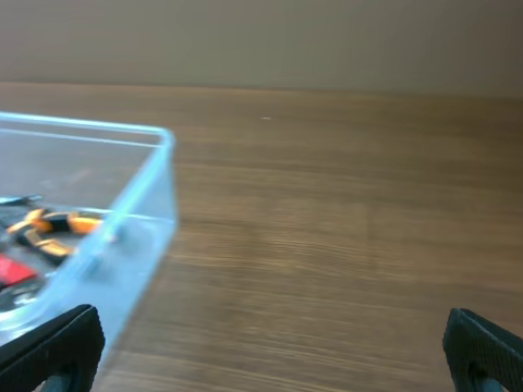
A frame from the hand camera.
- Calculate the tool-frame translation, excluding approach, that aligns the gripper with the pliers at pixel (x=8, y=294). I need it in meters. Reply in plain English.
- Aligning the claw with the pliers at pixel (x=8, y=294) in gripper coordinates takes 0.20m left and 0.11m down.
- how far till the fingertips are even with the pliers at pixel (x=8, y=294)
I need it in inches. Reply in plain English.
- Measured along the approach axis, the fingertips are short of the pliers at pixel (x=8, y=294) by 5in.
